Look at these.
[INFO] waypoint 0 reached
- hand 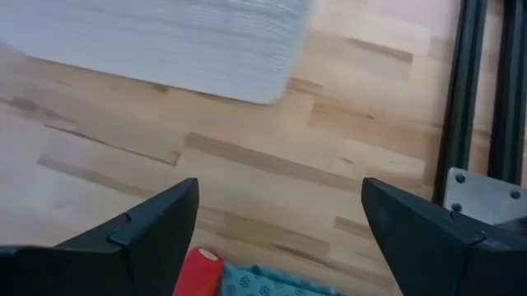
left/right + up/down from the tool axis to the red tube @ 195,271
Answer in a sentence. You point straight at the red tube @ 195,271 after moving 7.3 centimeters left and 14.2 centimeters down.
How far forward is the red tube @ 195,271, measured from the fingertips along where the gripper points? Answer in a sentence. In the gripper's forward direction, the gap from the tips to the red tube @ 195,271 measures 9.8 centimeters.
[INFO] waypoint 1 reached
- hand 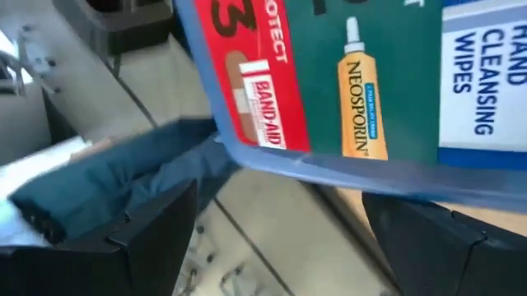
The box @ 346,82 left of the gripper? Nope.
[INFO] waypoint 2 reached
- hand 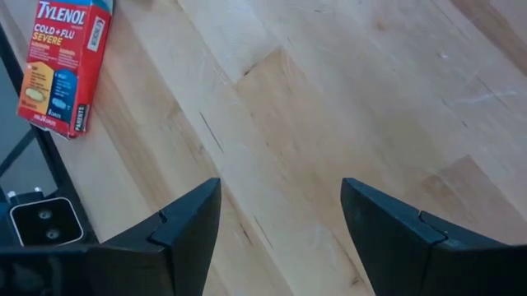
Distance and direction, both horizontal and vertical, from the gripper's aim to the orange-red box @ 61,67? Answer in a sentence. The planar move that aligns the end effector with the orange-red box @ 61,67 is 19.2 centimeters left and 3.9 centimeters up.
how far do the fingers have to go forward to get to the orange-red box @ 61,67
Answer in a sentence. In the pointing direction, the distance still to close between the jaws and the orange-red box @ 61,67 is 15.4 centimeters.
